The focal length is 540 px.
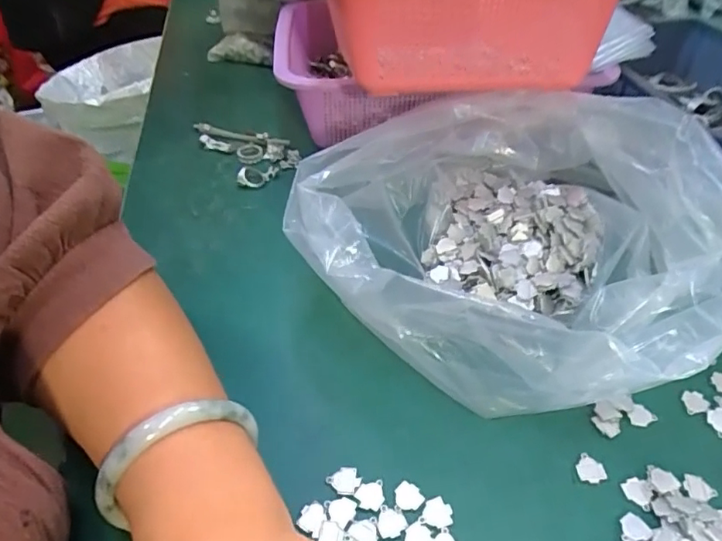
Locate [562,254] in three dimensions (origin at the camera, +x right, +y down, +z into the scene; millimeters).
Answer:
(133, -10, 354)

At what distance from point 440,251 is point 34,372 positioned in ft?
0.807

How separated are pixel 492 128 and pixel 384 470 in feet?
0.864

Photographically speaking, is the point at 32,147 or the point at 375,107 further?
the point at 375,107

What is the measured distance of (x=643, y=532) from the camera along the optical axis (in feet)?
0.848

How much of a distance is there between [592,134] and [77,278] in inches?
13.58

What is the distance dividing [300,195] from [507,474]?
0.204 m

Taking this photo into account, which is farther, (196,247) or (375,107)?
(375,107)

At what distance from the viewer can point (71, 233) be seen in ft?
0.809

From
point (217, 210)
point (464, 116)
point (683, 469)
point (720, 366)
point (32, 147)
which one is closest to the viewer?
point (32, 147)

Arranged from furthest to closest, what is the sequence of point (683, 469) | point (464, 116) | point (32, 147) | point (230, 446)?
point (464, 116)
point (683, 469)
point (32, 147)
point (230, 446)

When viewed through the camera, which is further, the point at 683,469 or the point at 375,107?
the point at 375,107

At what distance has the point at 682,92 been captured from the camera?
591 mm

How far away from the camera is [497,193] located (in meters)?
0.397

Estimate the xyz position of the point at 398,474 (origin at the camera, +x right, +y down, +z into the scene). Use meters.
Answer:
(0.019, 0.107, 0.283)

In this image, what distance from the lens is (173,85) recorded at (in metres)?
0.634

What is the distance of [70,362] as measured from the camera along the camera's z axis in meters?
0.240

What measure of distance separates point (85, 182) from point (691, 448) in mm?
342

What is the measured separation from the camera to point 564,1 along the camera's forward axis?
381 millimetres

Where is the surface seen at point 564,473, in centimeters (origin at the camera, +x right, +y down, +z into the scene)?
(10.8, 10.8, 28.5)

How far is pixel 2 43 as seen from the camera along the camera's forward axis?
1694 millimetres

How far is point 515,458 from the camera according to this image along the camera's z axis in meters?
0.294

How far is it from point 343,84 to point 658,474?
1.137ft
